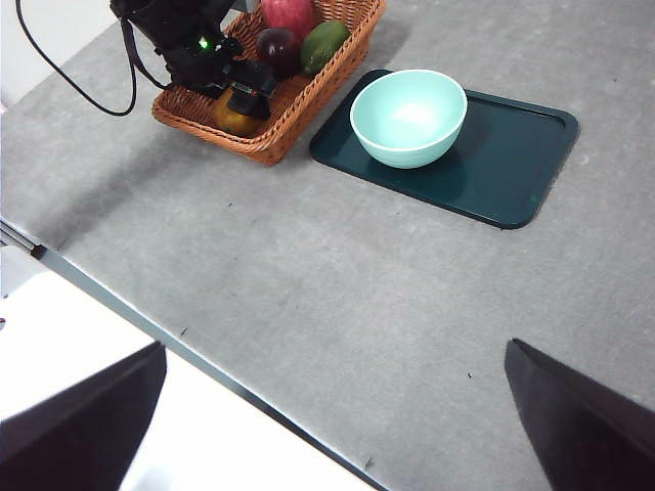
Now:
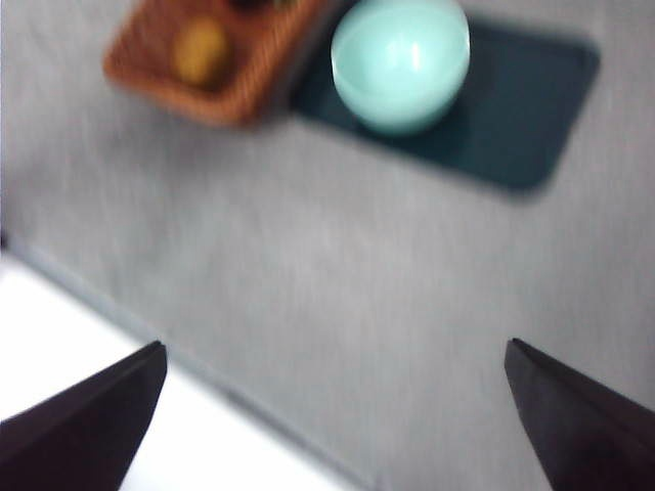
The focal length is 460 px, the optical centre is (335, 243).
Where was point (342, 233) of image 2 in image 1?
[348, 252]
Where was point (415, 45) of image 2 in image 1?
[420, 107]
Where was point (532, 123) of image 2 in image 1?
[519, 171]
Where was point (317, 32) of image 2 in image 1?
[339, 99]
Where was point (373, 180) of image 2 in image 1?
[379, 211]
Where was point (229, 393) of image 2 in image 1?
[231, 387]
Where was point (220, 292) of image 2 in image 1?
[233, 297]
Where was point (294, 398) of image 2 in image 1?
[293, 392]
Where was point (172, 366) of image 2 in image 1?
[177, 363]
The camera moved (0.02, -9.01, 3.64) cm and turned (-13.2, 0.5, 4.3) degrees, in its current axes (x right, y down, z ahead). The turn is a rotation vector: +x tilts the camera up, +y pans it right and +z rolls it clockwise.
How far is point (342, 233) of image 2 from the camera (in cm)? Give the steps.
In image 1: (348, 252)
Lens distortion: small
Without the rotation = (348, 252) rotated by (13.2, -0.5, -4.3) degrees = (341, 144)
Shift in y = 144 - 233 = -89 px
Pixels from centre = 144 - 243 = -99 px
Depth = (focal length × move down - pixels from centre × move ahead) / shift = (460 × (-9.01) - (-99) × 3.64) / (-89) = (-4144.6 - (-360.36)) / (-89) = -3784.24 / (-89) = 42.5 cm
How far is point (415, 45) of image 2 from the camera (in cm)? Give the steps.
In image 1: (420, 107)
Lens distortion: small
Without the rotation = (420, 107) rotated by (13.2, -0.5, -4.3) degrees = (409, -25)
Shift in y = -25 - 45 = -70 px
Pixels from centre = -25 - 243 = -268 px
Depth = (focal length × move down - pixels from centre × move ahead) / shift = (460 × (-9.01) - (-268) × 3.64) / (-70) = (-4144.6 - (-975.52)) / (-70) = -3169.08 / (-70) = 45.3 cm
